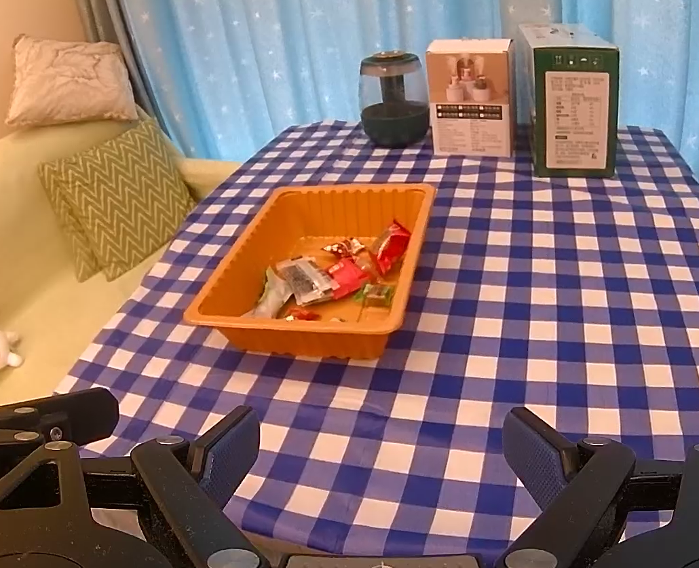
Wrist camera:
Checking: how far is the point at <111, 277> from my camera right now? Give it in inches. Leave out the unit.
53.1

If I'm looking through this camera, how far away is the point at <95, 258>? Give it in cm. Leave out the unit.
136.7

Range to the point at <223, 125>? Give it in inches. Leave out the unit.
60.9

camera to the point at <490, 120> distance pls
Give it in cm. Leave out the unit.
77.6

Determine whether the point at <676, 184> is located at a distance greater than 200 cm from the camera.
No

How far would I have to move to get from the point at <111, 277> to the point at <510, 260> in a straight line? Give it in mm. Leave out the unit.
1164

